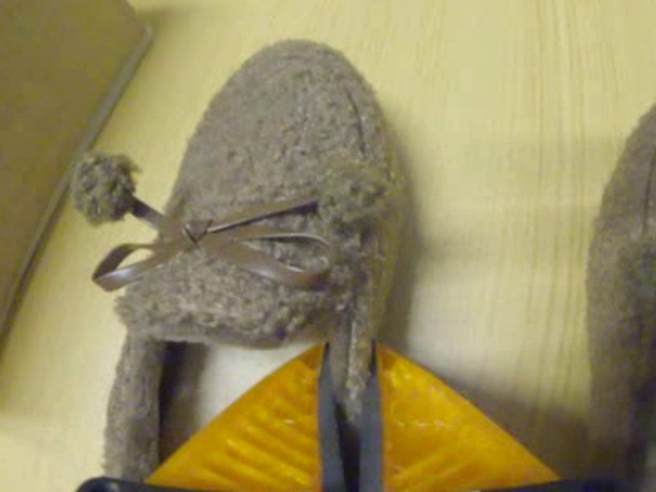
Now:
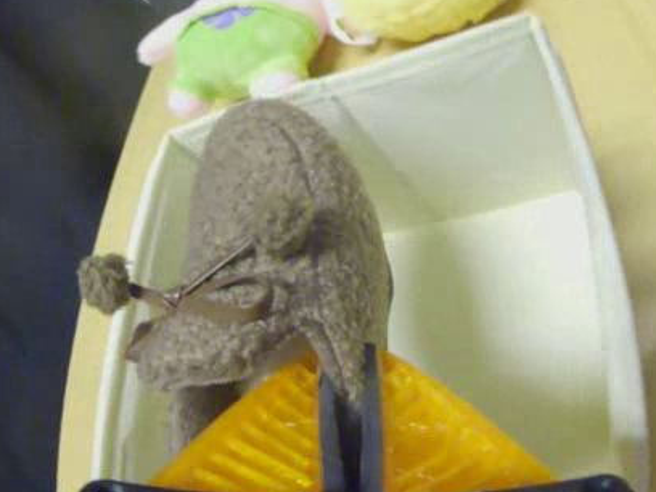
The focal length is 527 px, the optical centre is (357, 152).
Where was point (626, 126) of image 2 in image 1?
out of view
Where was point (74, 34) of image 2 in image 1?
out of view
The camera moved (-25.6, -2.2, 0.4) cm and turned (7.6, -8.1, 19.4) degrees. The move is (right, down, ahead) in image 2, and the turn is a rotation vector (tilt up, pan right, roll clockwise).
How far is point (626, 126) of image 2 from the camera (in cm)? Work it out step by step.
Match in image 1: out of view, so can't triangulate
Depth ≈ 33.7 cm
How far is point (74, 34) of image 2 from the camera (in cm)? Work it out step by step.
Match in image 1: out of view, so can't triangulate
Depth ≈ 70.6 cm
